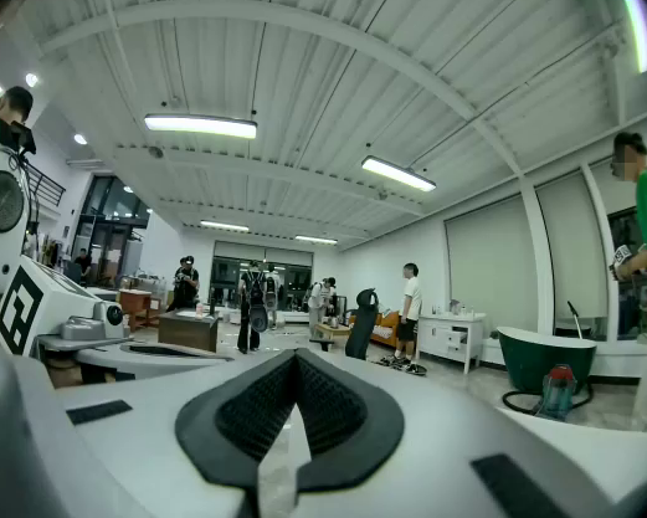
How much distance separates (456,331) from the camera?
95.82 inches

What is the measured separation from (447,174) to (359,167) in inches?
55.91

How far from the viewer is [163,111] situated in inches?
51.35

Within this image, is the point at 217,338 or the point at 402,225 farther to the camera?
the point at 402,225

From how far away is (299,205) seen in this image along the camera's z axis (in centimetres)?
389.4

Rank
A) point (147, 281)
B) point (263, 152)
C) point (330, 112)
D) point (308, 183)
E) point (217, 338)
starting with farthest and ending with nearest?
point (147, 281) > point (217, 338) > point (308, 183) > point (263, 152) > point (330, 112)

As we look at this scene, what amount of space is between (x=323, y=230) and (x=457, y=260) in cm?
312.6

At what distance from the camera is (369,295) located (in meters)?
1.491

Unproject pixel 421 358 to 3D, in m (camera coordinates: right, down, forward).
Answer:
(1.750, 1.717, 2.941)

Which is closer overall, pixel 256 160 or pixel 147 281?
pixel 256 160

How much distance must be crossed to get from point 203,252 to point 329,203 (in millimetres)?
4071

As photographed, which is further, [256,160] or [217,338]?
[217,338]

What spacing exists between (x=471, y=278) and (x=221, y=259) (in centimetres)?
585.4

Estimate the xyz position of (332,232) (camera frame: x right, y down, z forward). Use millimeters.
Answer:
(241, -704, 5061)

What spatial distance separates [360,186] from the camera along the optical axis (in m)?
3.025

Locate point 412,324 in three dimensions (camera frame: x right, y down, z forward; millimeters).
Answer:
(1376, 992, 2697)

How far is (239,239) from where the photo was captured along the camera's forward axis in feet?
16.890

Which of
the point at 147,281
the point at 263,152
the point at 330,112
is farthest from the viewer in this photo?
the point at 147,281

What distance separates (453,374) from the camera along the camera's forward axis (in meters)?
2.128

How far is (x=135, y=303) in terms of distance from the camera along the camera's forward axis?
7.788 ft

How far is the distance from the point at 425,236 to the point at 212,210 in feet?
15.923

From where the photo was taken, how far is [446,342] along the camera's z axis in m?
2.359

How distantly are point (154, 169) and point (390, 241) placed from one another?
5341 millimetres
